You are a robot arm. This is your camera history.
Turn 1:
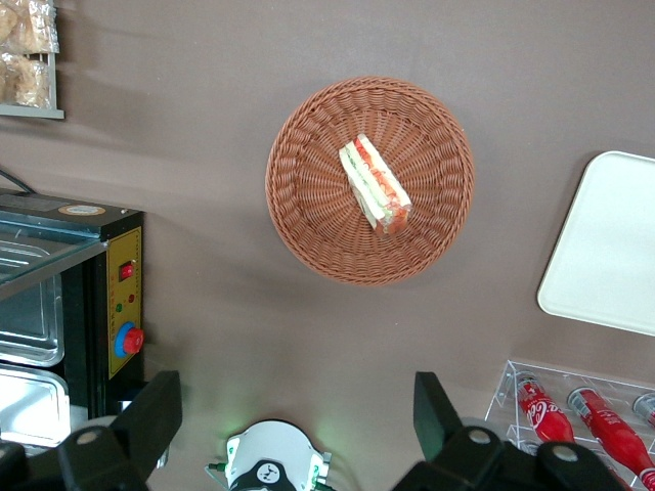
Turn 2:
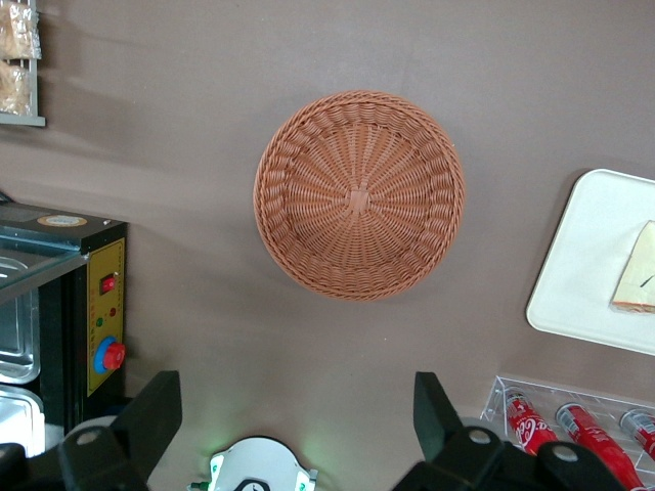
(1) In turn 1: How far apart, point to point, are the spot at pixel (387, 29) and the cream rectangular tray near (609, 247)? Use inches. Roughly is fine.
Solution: It's about 19 in.
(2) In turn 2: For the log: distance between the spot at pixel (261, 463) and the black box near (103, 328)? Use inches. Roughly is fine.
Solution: They're about 13 in apart.
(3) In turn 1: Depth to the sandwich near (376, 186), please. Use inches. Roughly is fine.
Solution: 20 in or so.
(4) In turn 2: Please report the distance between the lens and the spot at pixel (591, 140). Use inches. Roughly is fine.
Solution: Approximately 22 in.
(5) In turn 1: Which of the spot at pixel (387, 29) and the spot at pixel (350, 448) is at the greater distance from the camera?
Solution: The spot at pixel (350, 448), by depth.
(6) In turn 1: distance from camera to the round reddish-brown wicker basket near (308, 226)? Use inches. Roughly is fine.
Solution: That's 24 in.
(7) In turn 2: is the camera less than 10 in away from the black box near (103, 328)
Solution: No.
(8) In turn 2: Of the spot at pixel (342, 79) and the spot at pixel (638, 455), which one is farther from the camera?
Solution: The spot at pixel (638, 455) is the farther one.
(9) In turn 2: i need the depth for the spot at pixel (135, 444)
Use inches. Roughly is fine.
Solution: 4 in.
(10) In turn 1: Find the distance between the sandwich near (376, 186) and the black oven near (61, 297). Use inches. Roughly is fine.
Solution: The distance is about 18 in.
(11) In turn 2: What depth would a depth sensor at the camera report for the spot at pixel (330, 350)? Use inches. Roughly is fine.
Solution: Looks like 27 in.
